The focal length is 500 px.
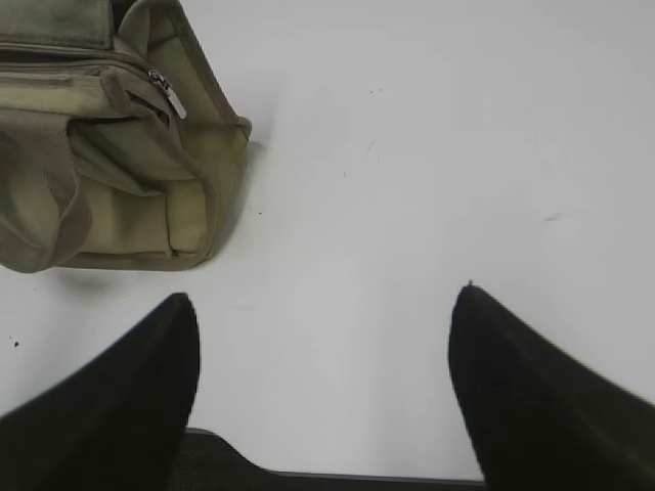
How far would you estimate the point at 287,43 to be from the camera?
56.0 cm

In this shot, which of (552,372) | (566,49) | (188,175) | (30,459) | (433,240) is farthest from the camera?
(566,49)

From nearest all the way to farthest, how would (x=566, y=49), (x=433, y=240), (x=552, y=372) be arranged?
(x=552, y=372) → (x=433, y=240) → (x=566, y=49)

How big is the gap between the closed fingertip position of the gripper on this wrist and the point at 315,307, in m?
0.26

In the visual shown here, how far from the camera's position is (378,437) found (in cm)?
31.7

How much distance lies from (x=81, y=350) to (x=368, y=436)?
0.752 ft

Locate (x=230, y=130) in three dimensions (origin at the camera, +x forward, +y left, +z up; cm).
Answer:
(42.6, 8.4, 8.2)

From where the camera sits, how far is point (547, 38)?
1.627 ft

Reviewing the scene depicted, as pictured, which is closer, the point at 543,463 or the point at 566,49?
the point at 543,463

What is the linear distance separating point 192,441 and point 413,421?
0.15 m

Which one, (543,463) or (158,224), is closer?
(543,463)

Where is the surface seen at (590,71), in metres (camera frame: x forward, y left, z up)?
(0.462, -0.237, 0.142)

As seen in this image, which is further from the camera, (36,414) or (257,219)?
(257,219)

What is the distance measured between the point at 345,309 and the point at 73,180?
20.0cm

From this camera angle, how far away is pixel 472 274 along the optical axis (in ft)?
1.21

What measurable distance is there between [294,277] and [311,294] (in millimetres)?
21

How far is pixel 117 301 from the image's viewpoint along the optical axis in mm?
408

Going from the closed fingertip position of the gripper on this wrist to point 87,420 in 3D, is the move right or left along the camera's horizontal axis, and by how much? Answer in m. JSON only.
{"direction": "left", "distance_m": 0.033}

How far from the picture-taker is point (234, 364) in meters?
0.36

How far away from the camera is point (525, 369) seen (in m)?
0.08

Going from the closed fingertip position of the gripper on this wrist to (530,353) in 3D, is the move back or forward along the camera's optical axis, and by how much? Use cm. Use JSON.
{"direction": "back", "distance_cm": 3.3}

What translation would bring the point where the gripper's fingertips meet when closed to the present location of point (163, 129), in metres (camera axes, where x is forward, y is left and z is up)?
(0.153, 0.089, 0.079)

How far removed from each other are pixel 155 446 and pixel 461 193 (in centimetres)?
35.2

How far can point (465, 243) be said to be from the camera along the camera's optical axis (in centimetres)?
38.4

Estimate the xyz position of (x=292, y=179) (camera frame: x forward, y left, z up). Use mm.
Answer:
(448, 34, 42)

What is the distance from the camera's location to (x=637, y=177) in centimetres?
39.2

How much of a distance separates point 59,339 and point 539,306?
36.1 cm
